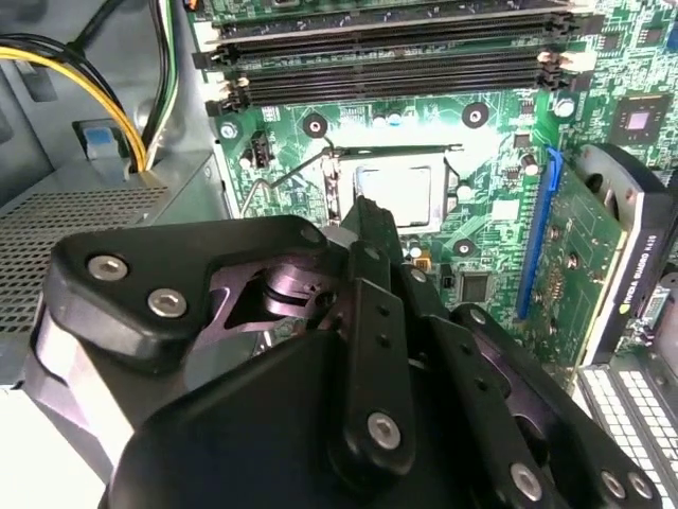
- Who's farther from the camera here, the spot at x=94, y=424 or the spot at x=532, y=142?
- the spot at x=532, y=142
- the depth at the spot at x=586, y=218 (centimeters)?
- about 16.7 centimetres
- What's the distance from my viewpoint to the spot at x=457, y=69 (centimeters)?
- about 17.7 centimetres
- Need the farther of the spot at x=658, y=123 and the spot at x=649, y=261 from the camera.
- the spot at x=658, y=123
